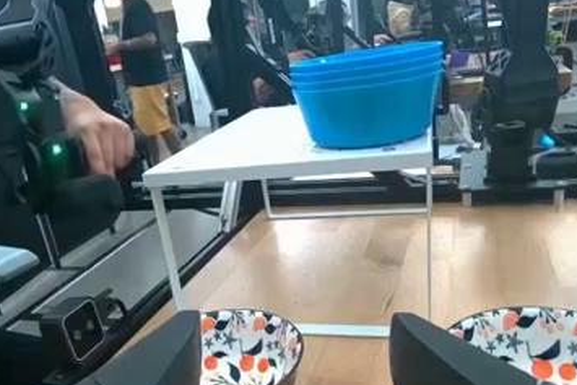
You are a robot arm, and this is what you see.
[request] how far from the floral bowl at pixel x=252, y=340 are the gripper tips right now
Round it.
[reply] Roughly 29 centimeters.
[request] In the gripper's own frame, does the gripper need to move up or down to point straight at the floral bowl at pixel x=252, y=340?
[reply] Down.
